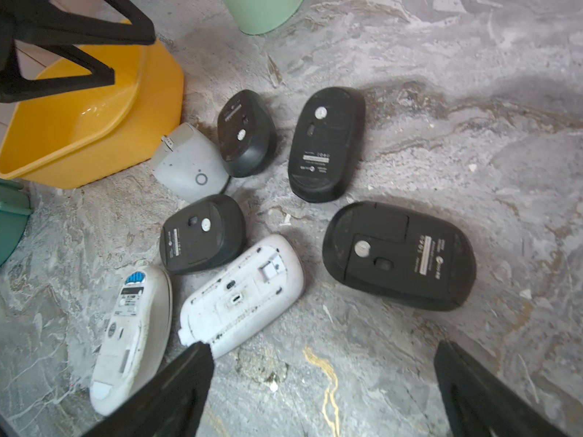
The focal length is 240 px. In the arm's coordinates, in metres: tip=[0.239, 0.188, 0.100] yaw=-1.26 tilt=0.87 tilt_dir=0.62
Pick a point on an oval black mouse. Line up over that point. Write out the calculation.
Oval black mouse: at (326, 146)
Where the gripper would land: (368, 335)
Offset right in the image ≈ -0.022 m
Offset up in the image ≈ 0.131 m
Image right, in the arm's axes = (cos(yaw), sin(yaw)) = (cos(-1.26), sin(-1.26)) = (0.306, -0.952)
Image up, in the arm's axes = (-sin(yaw), cos(yaw)) = (0.952, 0.306)
Move = offset right · image right + offset up · image up = -0.022 · (0.306, -0.952) + 0.131 · (0.952, 0.306) = (0.118, 0.061) m
Goal = tip + move = (0.239, 0.188) + (0.118, 0.061) = (0.357, 0.249) m
Length of the move = √(0.118² + 0.061²) = 0.133 m
Already lined up (within 0.02 m)? 0.133 ≥ 0.02, so no
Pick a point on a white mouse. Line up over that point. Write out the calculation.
White mouse: at (132, 351)
Where the gripper would land: (368, 335)
Offset right in the image ≈ -0.178 m
Offset up in the image ≈ -0.014 m
Image right, in the arm's axes = (cos(yaw), sin(yaw)) = (cos(-1.26), sin(-1.26)) = (0.306, -0.952)
Image up, in the arm's axes = (-sin(yaw), cos(yaw)) = (0.952, 0.306)
Move = offset right · image right + offset up · image up = -0.178 · (0.306, -0.952) + (-0.014) · (0.952, 0.306) = (-0.068, 0.165) m
Goal = tip + move = (0.239, 0.188) + (-0.068, 0.165) = (0.171, 0.353) m
Length of the move = √((-0.068)² + 0.165²) = 0.178 m
Already lined up (within 0.02 m)? 0.178 ≥ 0.02, so no
